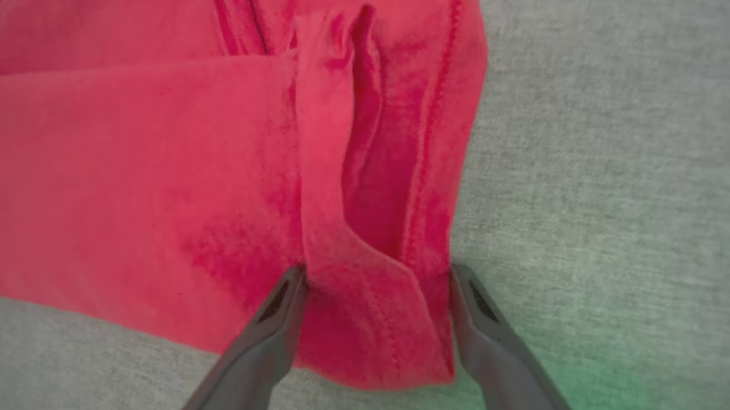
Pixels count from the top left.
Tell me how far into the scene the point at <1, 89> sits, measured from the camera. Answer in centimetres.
14.1 centimeters.
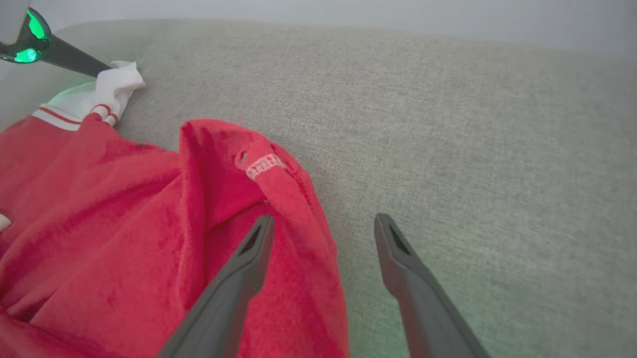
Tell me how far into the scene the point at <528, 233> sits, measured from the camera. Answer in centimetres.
12.4 centimeters.
